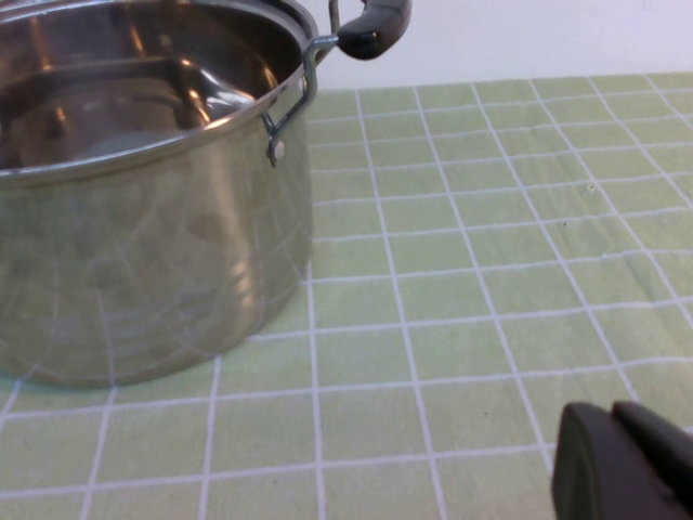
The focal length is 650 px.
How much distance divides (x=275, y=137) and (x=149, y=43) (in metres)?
0.164

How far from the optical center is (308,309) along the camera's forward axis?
366 mm

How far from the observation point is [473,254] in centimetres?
40.2

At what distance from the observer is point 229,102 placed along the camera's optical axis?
1.361ft

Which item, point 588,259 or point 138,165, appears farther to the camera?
point 588,259

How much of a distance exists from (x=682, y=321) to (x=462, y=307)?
11.7cm

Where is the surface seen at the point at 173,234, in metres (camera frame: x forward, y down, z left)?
(0.282, -0.017, 0.073)

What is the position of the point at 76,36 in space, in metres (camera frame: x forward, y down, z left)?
(0.399, -0.143, 0.161)

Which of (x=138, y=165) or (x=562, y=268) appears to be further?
(x=562, y=268)

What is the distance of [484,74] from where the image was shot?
1.885 ft

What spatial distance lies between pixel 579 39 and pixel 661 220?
21.4cm

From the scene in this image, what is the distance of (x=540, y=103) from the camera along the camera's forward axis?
21.45 inches

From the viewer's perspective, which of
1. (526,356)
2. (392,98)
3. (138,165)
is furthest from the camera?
(392,98)

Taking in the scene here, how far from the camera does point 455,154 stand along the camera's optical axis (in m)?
0.488

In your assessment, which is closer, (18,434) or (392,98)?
(18,434)

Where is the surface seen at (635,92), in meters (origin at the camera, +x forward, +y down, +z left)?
(0.559, -0.153, -0.245)

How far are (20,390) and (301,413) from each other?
14.0cm

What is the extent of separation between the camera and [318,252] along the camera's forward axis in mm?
403

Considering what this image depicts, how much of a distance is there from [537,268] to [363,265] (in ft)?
0.340

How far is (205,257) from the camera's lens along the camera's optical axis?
0.300 metres

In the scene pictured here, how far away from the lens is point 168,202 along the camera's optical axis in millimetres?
271

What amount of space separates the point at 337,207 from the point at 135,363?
177 mm

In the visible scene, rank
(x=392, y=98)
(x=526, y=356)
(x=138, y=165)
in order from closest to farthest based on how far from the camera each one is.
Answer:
(x=138, y=165) → (x=526, y=356) → (x=392, y=98)
